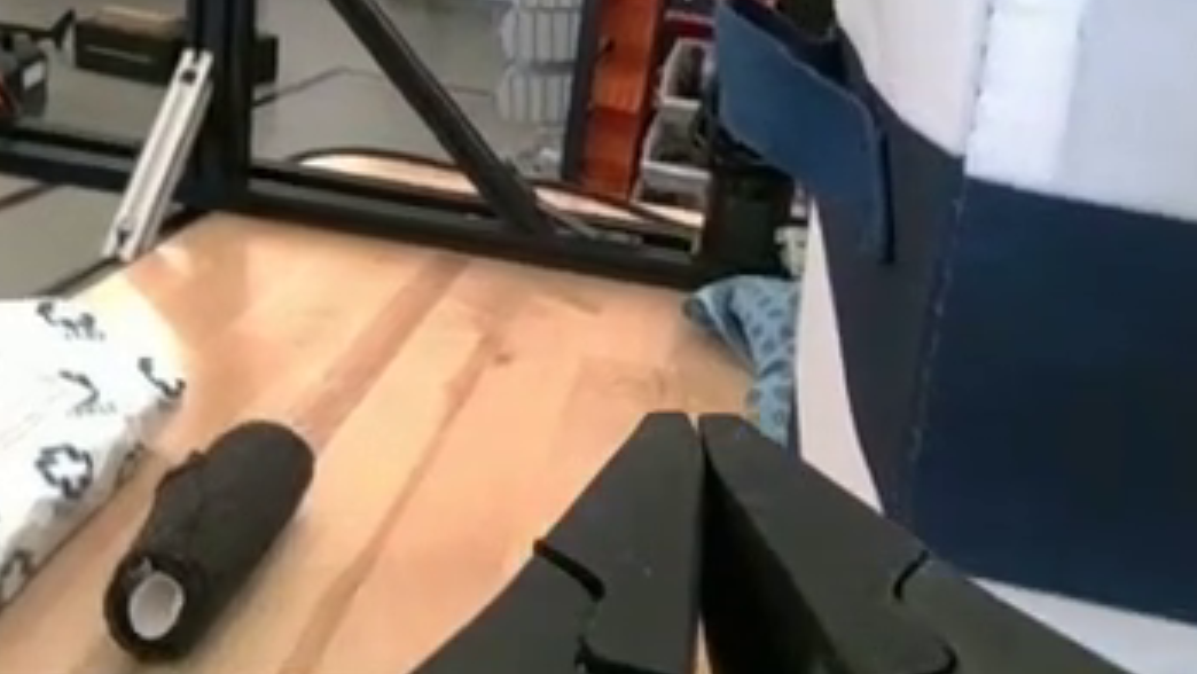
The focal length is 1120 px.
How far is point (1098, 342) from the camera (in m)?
0.15
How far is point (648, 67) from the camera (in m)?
2.64
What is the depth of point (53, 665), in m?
0.36
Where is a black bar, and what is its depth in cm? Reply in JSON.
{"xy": [208, 541], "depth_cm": 37.0}
